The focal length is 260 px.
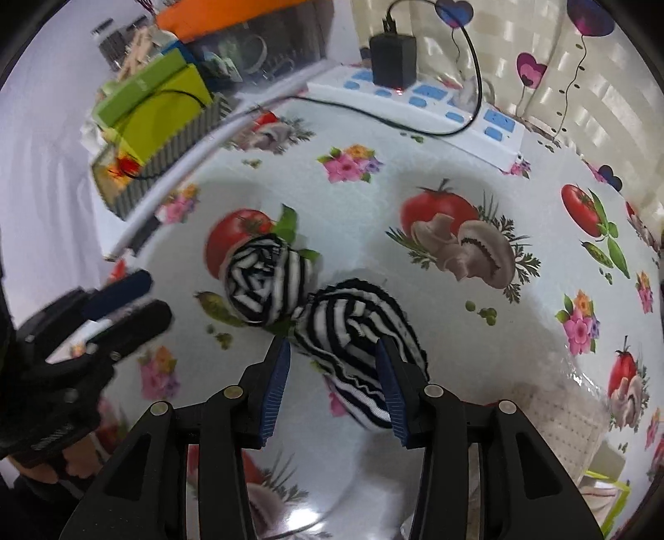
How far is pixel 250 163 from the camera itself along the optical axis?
0.236 m

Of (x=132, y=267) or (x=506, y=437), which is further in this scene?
(x=132, y=267)

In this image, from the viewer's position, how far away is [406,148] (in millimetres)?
212

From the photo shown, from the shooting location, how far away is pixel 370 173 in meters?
0.206

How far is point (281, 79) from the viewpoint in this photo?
322 mm

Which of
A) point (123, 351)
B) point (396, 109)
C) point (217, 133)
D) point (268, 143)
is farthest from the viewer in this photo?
point (217, 133)

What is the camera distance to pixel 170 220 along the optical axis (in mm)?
229

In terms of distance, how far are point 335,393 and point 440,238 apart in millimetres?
129

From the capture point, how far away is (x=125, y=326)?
0.301ft

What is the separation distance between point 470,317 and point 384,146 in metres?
0.171

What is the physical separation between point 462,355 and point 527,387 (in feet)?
0.194

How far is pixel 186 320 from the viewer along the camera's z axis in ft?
0.597

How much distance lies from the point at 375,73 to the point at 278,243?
22.2 centimetres

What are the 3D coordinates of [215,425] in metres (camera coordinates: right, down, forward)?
(-0.034, 0.043, 0.060)

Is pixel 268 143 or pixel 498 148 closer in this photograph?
pixel 498 148

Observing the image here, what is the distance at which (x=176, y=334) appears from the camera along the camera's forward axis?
17.9 centimetres

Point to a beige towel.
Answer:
[556, 420]

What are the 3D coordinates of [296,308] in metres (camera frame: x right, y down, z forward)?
(-0.022, 0.019, 0.159)
